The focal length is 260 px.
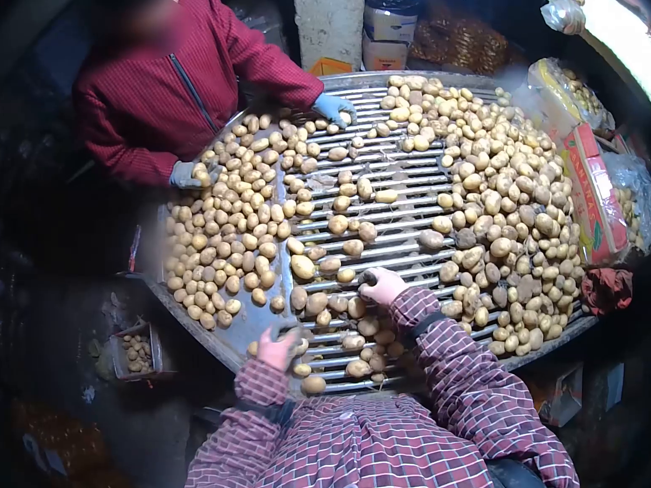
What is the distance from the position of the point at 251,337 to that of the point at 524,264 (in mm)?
702

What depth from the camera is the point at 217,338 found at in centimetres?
58.1

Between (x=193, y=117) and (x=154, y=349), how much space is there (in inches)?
30.46

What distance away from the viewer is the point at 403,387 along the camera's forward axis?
0.52 m

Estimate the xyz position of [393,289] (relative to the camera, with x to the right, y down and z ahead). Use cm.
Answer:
(13.1, 8.8, 48.1)

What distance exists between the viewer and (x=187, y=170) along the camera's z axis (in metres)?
0.64

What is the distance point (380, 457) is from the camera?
17.1 cm

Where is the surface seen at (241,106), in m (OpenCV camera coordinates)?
(-0.296, -0.483, 0.780)

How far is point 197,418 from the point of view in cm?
57.6

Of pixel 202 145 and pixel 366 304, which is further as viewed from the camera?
pixel 202 145

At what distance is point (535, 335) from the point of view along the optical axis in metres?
0.45

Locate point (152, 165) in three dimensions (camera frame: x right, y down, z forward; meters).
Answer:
(-0.476, -0.211, 0.566)

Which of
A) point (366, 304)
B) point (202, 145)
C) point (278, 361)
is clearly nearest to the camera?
point (278, 361)

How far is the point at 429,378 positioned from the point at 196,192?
0.75m

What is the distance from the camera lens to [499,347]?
0.48m

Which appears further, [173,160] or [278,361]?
[173,160]

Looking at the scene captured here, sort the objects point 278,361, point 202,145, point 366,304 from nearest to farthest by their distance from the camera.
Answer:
point 278,361 → point 366,304 → point 202,145

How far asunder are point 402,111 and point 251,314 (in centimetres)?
72.9

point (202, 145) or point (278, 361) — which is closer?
point (278, 361)

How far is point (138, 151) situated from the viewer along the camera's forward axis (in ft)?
1.77

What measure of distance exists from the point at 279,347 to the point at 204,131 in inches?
24.34

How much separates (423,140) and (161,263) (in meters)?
0.85

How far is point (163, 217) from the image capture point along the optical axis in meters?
0.68
